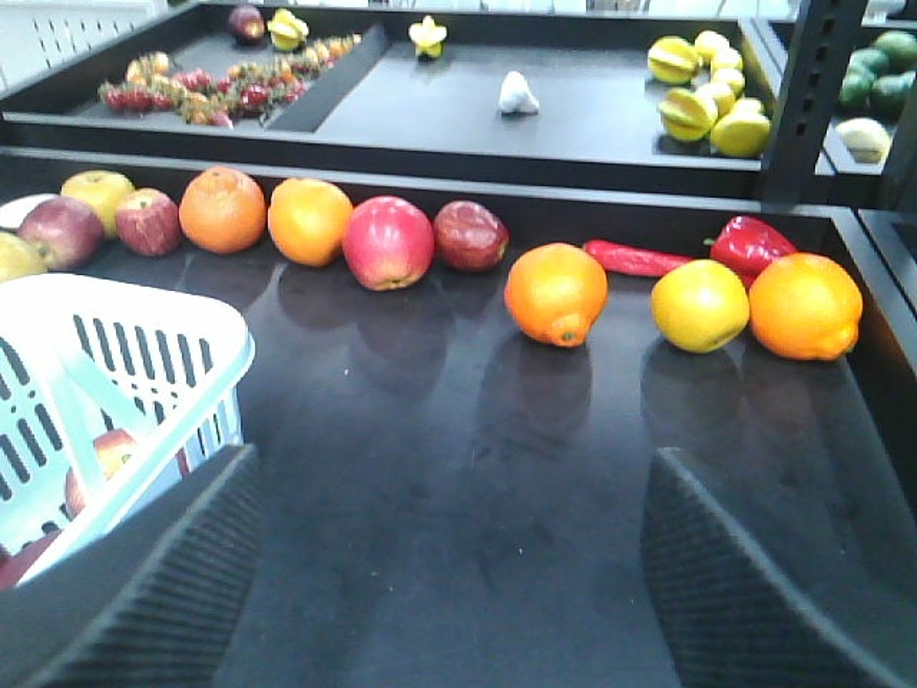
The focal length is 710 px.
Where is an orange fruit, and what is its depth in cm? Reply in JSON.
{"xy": [555, 294], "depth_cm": 61.7}
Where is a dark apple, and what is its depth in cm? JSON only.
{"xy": [473, 237], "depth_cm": 72.7}
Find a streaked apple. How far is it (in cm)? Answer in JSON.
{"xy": [101, 187], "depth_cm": 80.5}
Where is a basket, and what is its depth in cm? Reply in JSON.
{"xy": [101, 354], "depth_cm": 50.5}
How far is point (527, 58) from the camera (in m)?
1.400
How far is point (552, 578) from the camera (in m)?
0.464
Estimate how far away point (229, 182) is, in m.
0.772
